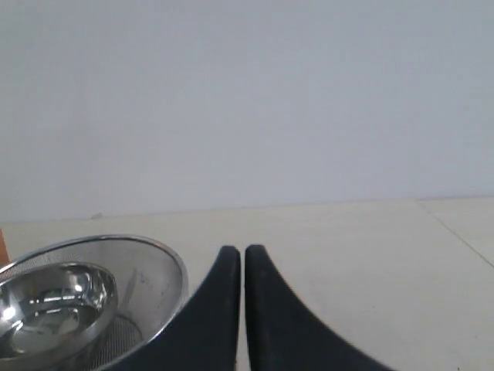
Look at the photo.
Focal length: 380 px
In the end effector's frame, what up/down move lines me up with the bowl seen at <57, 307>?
down: 0.207m
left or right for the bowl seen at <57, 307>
left
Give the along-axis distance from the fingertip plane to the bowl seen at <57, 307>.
0.232m
